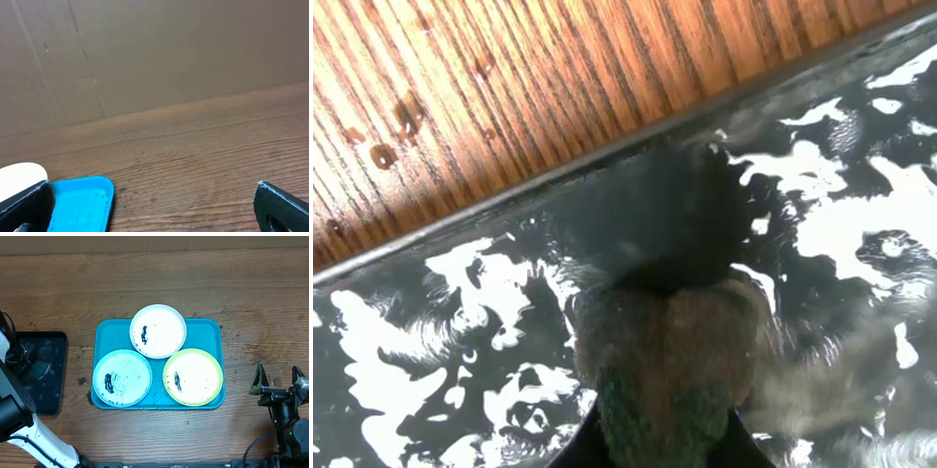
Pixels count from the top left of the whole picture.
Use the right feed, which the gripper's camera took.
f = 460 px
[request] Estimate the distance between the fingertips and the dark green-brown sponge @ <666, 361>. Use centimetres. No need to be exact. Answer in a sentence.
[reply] The dark green-brown sponge @ <666, 361> is 2cm away.
